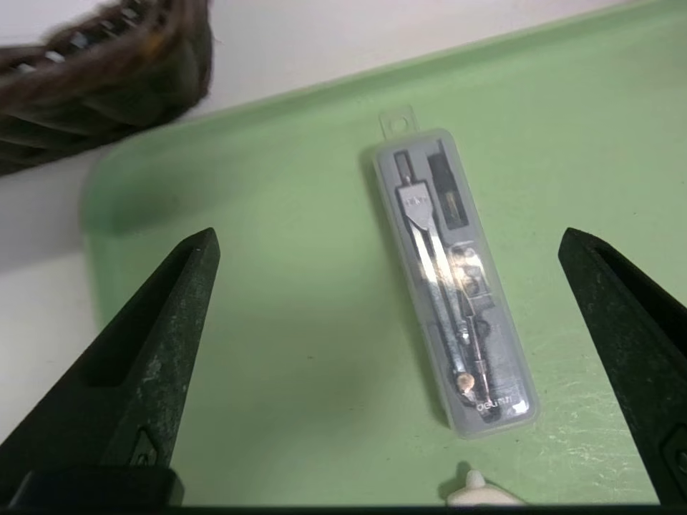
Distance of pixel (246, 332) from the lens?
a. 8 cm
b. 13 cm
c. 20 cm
c. 20 cm
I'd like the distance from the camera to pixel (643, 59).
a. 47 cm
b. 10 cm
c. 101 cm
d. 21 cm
d. 21 cm
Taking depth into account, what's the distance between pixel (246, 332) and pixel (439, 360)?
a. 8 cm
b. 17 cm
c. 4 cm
a. 8 cm
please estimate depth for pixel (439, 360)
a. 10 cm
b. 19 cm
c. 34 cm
b. 19 cm
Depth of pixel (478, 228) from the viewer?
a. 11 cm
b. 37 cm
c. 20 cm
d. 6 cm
c. 20 cm
